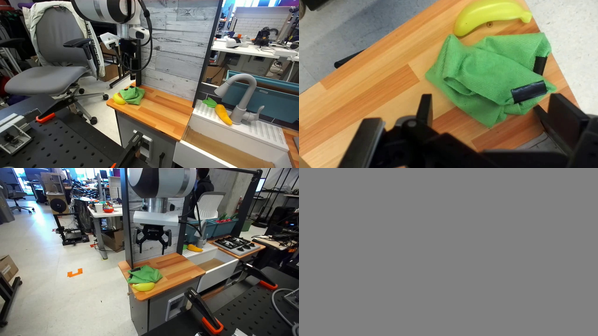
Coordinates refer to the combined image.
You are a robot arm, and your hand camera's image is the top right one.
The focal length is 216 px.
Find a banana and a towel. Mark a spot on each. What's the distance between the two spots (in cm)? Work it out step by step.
Banana: pixel (492, 10), depth ≈ 28.1 cm
Towel: pixel (485, 73), depth ≈ 27.8 cm
Gap in the image plane ≈ 8.2 cm
Depth gap = 28.1 - 27.8 = 0.3 cm
Distance = sqrt(gap in the image plane^2 + depth gap^2) = sqrt(8.2^2 + 0.3^2) = 8.2 cm
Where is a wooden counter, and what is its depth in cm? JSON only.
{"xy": [385, 80], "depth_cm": 31.6}
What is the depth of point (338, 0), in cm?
84.8
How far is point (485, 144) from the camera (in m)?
0.353
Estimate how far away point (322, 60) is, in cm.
91.8
